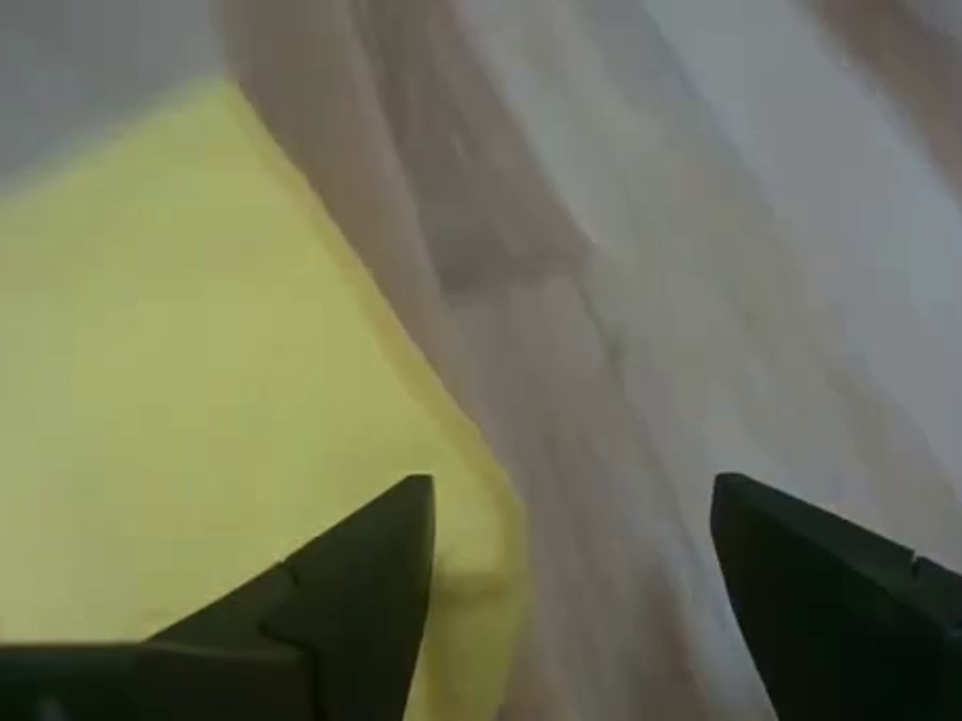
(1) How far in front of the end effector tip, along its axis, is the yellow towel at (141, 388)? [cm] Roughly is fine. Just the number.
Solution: 5
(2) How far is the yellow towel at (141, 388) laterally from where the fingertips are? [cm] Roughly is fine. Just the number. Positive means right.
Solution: -10
